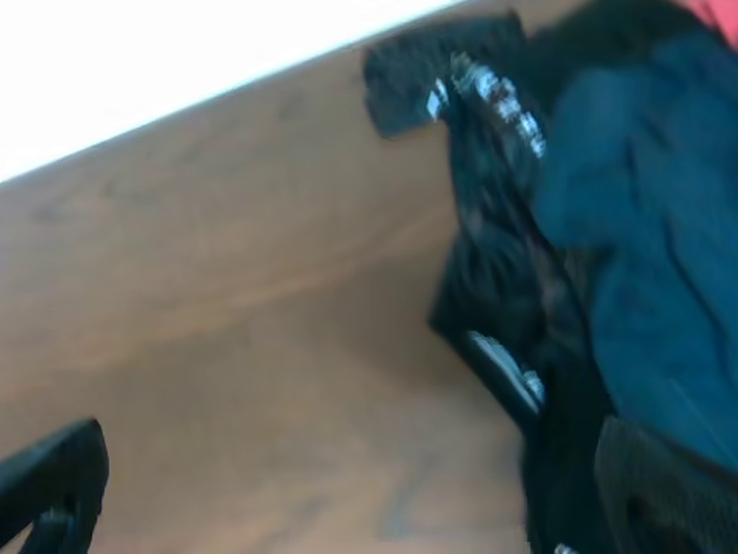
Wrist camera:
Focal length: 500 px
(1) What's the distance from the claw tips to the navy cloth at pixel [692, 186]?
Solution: 40.9 centimeters
